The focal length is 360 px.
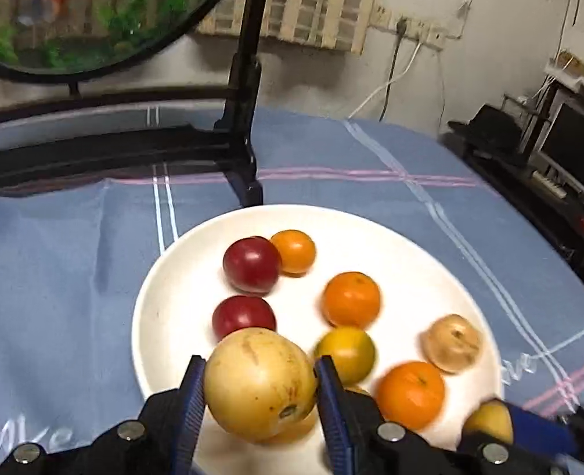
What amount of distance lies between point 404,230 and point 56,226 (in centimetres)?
34.8

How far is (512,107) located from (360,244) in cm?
135.1

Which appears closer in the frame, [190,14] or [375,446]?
[375,446]

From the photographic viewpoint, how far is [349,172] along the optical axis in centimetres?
44.3

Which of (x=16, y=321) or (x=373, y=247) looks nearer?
(x=16, y=321)

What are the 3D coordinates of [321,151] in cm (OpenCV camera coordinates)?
(4.1, -11.6, 47.5)

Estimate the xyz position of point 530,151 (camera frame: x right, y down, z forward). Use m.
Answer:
(1.069, -0.407, 1.303)

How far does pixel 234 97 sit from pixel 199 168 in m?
0.101

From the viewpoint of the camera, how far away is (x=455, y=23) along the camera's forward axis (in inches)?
40.46

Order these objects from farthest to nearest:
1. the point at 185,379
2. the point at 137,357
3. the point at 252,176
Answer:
the point at 252,176, the point at 137,357, the point at 185,379

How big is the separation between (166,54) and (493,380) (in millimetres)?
981

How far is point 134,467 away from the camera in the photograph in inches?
2.35

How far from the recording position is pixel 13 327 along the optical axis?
0.185 meters

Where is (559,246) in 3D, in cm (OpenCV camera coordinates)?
(80.4, 0.3, 84.7)

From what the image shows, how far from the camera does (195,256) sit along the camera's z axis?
9.96 inches

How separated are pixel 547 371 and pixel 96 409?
0.372 metres

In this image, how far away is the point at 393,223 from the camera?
0.381 m

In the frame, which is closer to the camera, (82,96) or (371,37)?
(82,96)

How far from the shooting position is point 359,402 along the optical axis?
0.089m

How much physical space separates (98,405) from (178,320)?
0.250ft

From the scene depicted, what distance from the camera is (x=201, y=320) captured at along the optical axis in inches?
9.05

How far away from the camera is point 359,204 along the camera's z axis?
0.393m

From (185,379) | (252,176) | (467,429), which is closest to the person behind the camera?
(185,379)
